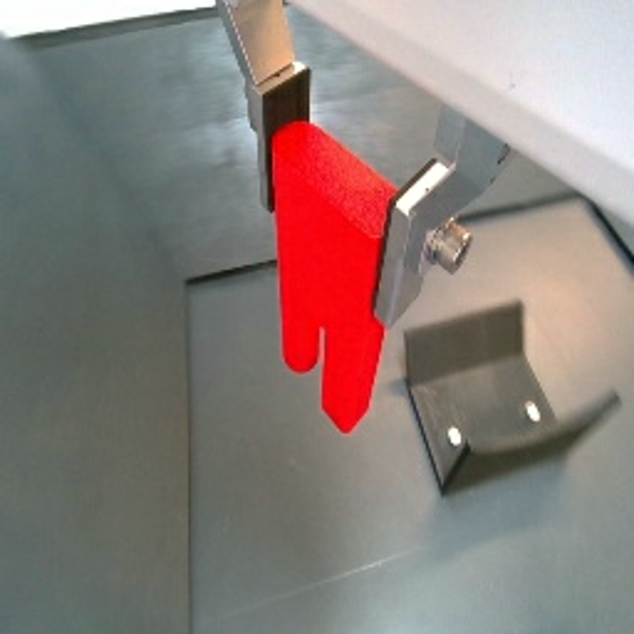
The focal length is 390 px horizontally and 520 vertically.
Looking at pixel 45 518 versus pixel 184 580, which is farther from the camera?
pixel 184 580

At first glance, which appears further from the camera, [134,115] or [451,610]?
[134,115]

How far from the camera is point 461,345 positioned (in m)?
0.36

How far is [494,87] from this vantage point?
0.07 metres

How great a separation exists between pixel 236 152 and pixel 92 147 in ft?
0.48

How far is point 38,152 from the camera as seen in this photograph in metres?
0.34

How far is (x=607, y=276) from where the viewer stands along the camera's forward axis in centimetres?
42.7

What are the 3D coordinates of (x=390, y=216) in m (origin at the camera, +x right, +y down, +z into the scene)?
(0.024, -0.023, 0.115)

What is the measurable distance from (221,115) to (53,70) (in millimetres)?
170

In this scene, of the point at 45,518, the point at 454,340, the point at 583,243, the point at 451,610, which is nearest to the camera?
the point at 45,518

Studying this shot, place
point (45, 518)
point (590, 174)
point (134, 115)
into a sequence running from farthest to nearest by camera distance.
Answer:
1. point (134, 115)
2. point (45, 518)
3. point (590, 174)

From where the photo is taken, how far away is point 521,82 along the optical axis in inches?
2.49

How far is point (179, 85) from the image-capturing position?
1.324ft

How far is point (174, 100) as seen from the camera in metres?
0.40

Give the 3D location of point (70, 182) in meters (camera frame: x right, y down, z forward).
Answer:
(-0.221, -0.095, 0.355)

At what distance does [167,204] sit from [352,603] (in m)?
0.34

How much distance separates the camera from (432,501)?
32.1cm

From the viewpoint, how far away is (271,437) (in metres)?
0.35

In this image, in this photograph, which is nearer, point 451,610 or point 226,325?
point 451,610

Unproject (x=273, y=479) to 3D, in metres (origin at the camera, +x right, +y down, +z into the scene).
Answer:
(-0.031, 0.103, 0.332)

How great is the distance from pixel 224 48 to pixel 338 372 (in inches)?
13.47

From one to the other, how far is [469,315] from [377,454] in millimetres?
129

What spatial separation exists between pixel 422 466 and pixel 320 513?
9.3cm
